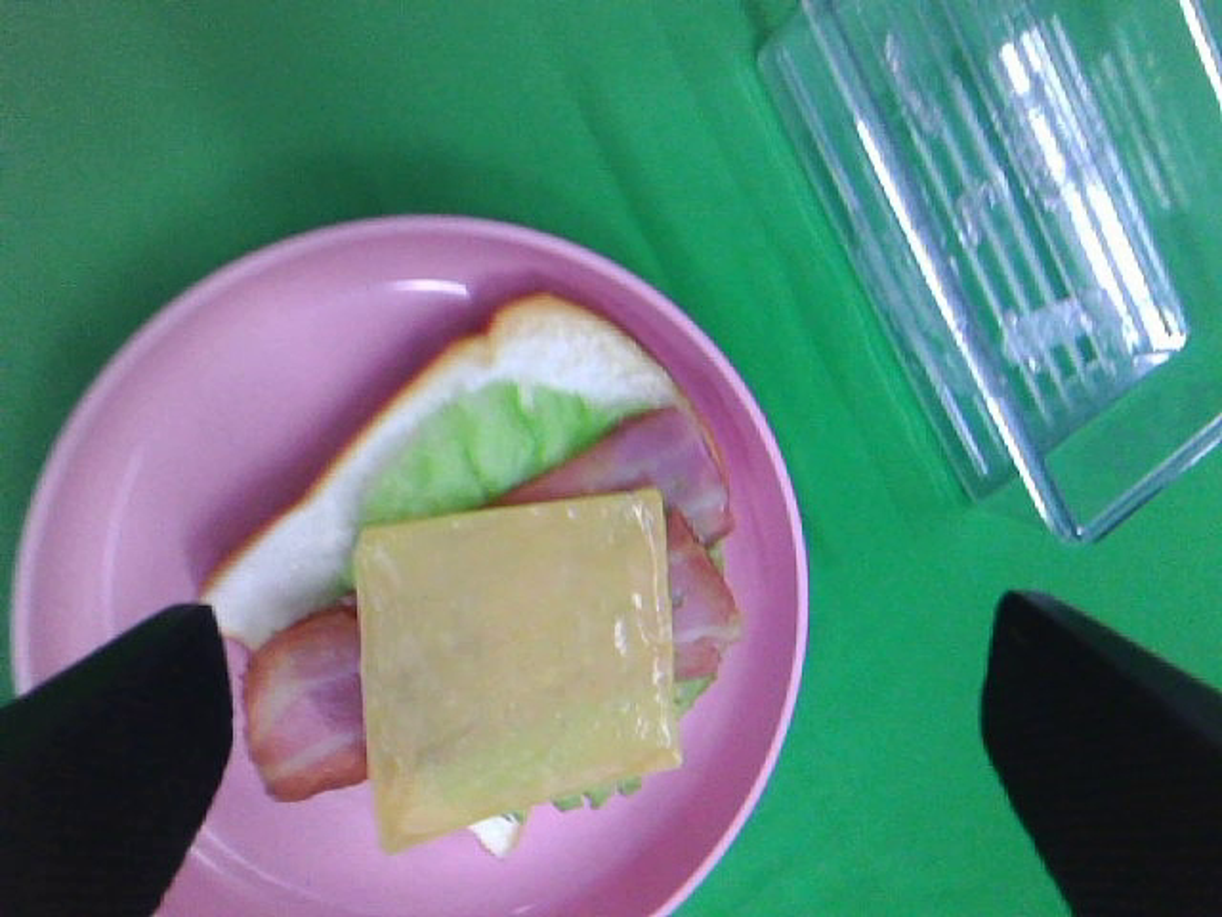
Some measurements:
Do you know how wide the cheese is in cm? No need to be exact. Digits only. 9
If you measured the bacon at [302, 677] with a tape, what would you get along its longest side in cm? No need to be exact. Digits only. 4
